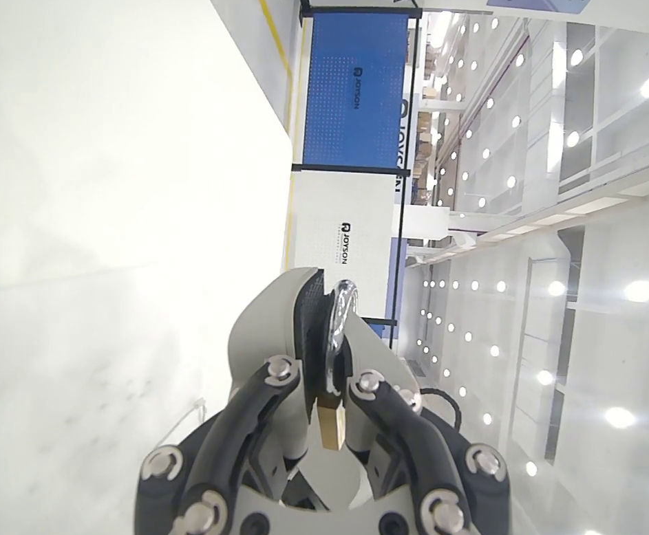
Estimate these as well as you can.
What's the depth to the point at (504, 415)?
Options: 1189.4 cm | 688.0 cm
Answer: 688.0 cm
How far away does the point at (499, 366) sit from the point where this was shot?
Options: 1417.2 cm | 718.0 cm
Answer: 718.0 cm
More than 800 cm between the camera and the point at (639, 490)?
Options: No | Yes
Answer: No
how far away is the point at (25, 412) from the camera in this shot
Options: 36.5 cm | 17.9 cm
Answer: 17.9 cm
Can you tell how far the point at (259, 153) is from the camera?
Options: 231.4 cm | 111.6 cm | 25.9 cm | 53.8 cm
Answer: 53.8 cm
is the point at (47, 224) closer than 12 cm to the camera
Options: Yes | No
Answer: No
